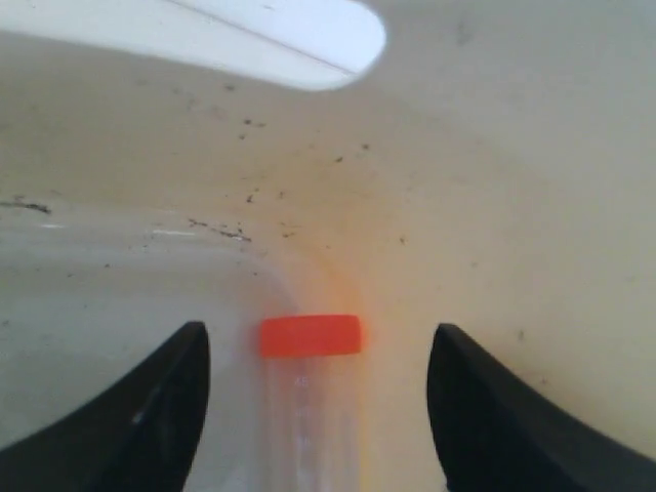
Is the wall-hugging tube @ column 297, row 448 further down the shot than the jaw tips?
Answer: Yes.
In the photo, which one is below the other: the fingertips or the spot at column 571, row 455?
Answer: The spot at column 571, row 455.
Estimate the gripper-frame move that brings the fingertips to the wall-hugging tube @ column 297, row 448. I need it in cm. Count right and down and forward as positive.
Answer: -0.9, 5.4, 2.8
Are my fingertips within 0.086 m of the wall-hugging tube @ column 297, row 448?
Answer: Yes.
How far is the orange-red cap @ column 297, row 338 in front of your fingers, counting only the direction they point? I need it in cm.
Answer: 3.9
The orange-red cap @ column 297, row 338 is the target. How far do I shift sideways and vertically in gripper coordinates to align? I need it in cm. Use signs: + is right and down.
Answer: -0.8, 2.0
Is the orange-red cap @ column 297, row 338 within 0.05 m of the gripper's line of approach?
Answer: Yes.
